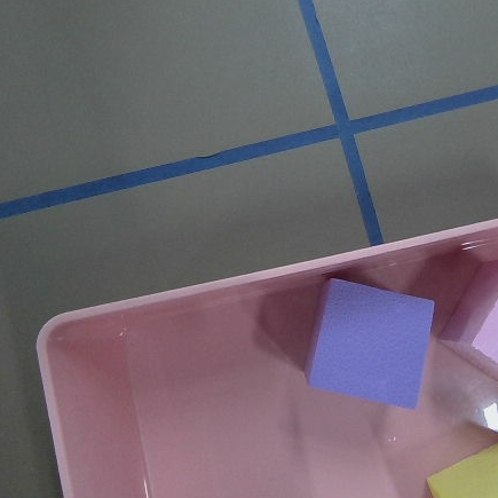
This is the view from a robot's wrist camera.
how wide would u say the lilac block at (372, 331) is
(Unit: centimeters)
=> Probably around 6 centimeters.
